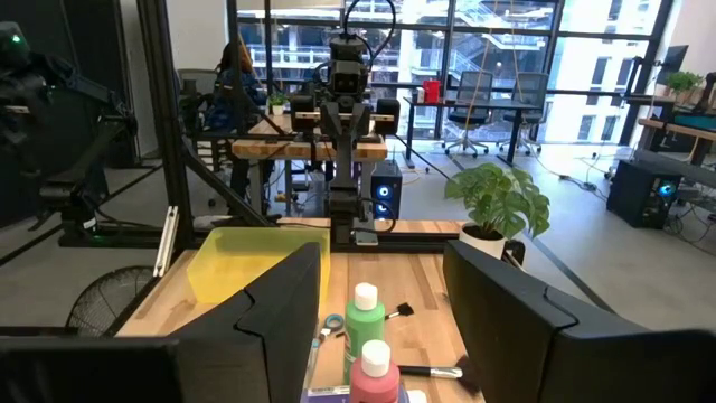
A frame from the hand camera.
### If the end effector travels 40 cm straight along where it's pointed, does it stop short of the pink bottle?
No.

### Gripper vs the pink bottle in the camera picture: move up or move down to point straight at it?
In image space, the end effector points at the pink bottle after moving down.

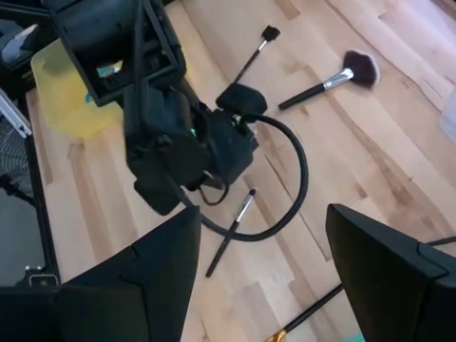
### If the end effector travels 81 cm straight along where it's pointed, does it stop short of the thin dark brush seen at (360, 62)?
No.

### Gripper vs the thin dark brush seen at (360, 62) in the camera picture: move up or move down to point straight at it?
In image space, the end effector points at the thin dark brush seen at (360, 62) after moving up.

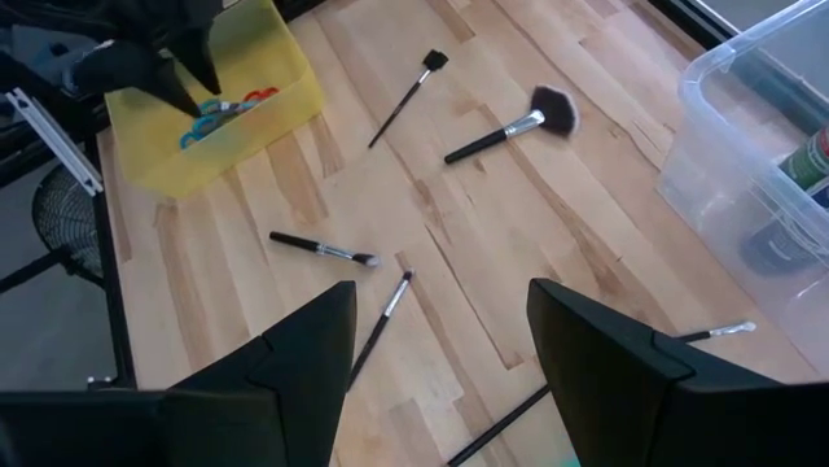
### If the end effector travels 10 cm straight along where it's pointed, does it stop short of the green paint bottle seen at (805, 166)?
Yes.

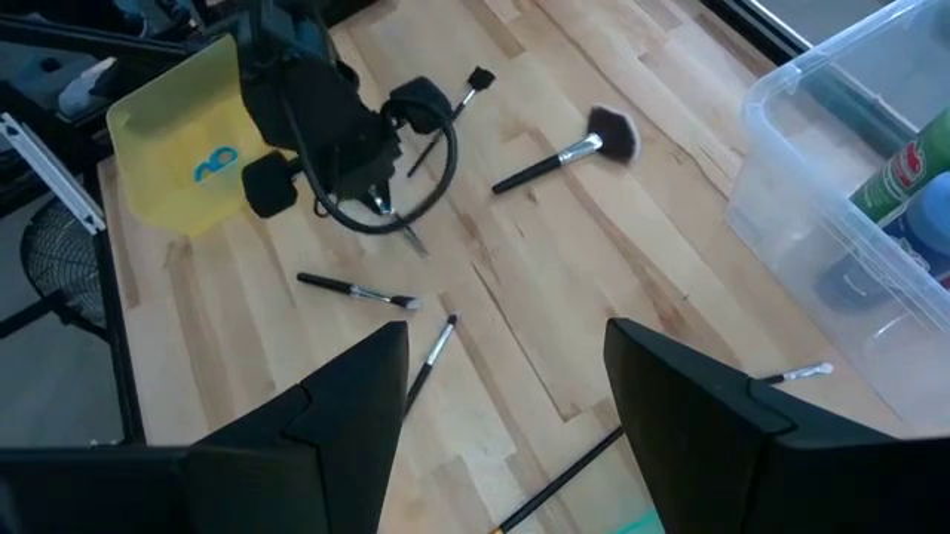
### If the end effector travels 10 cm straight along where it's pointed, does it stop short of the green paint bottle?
Yes.

